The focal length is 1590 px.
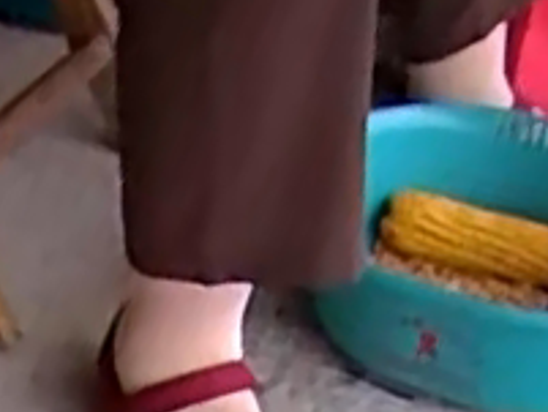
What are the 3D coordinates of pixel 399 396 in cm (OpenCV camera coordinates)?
(9.0, 13.7, 114.0)

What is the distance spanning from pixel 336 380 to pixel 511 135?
0.263 meters

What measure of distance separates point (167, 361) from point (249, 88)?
7.68 inches

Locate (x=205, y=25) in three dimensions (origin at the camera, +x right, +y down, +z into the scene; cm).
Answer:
(-3.8, -10.0, 88.6)

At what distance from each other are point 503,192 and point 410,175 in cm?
7.7

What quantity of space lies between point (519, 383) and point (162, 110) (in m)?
0.346

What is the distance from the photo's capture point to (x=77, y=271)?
1.288 meters

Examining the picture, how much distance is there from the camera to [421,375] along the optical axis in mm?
1114

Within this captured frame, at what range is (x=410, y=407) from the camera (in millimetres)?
1130

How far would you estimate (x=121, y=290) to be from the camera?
1245 mm

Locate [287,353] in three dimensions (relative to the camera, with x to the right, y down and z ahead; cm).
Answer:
(1.0, 11.0, 118.2)

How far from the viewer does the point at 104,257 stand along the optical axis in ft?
4.193

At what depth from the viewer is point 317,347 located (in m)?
1.172

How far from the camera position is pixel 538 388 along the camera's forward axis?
1090 mm

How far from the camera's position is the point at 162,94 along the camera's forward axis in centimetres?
89.5

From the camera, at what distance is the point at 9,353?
1.117 metres

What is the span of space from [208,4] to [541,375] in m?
0.366

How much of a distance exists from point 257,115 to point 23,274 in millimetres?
467
